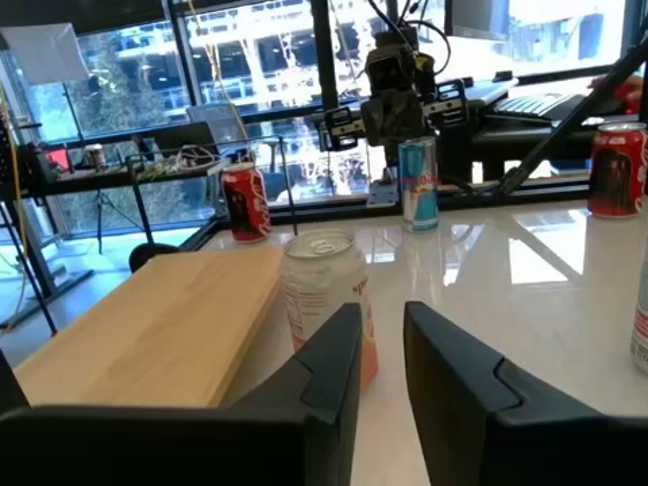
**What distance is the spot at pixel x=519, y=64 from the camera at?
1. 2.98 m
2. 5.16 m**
1. 2.98 m

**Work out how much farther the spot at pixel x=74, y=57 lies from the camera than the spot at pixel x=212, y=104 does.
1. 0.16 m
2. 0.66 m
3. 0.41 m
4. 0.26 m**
3. 0.41 m

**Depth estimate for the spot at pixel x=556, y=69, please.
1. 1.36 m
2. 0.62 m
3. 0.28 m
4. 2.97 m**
4. 2.97 m

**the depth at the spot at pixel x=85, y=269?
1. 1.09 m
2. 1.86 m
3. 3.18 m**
3. 3.18 m

